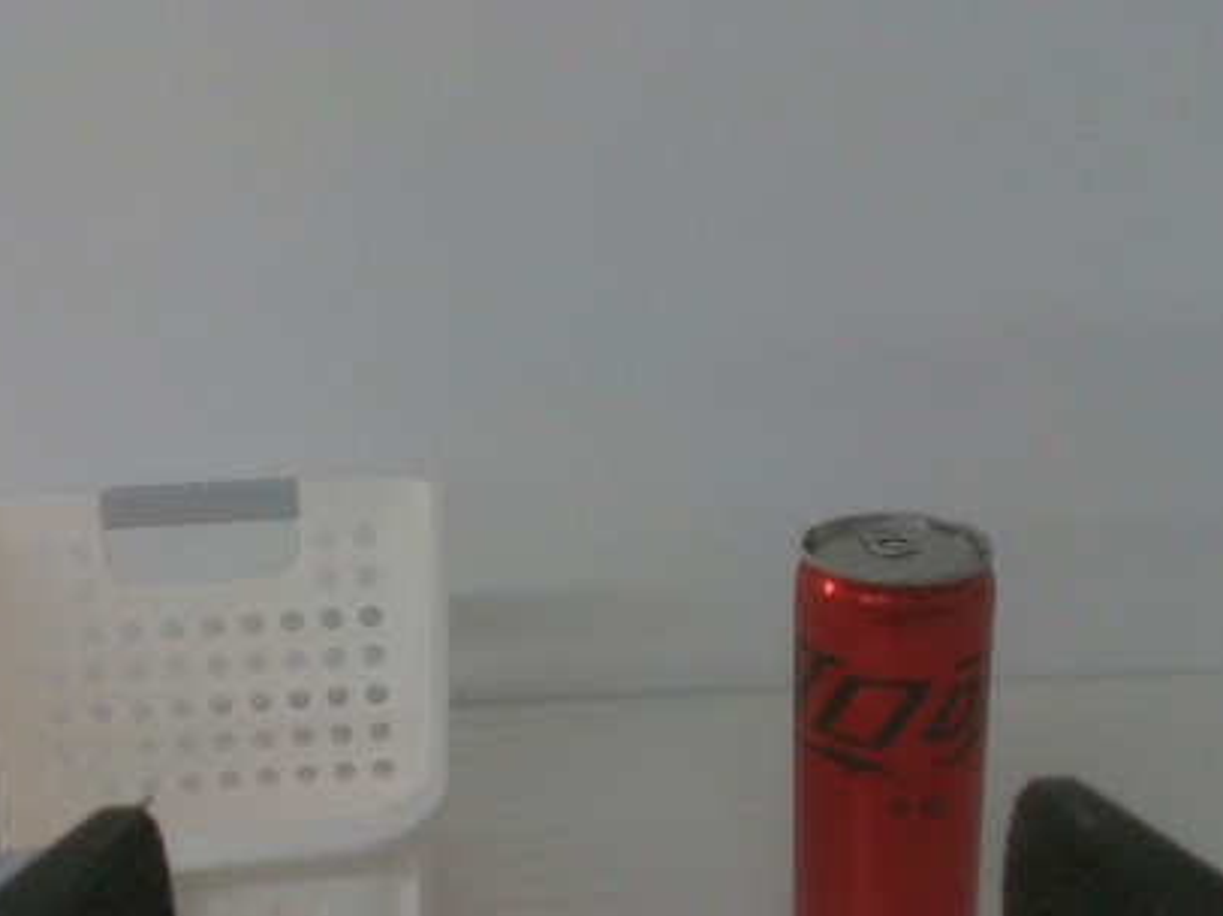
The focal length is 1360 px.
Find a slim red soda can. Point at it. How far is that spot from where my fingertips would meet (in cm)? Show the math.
Where the fingertips would meet: pixel (590, 898), depth ≈ 11.9 cm
Slim red soda can: pixel (896, 763), depth ≈ 39.5 cm
Forward = object depth - fingertip depth = 39.5 - 11.9 = 27.6 cm
Right of the fingertips ≈ 9.8 cm
Down from the fingertips ≈ 3.3 cm
Distance = sqrt(forward^2 + right^2 + down^2) = sqrt(27.6^2 + 9.8^2 + 3.3^2) = 29.5 cm
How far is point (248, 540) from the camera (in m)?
0.523
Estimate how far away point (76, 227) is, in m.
0.567
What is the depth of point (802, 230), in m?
0.582
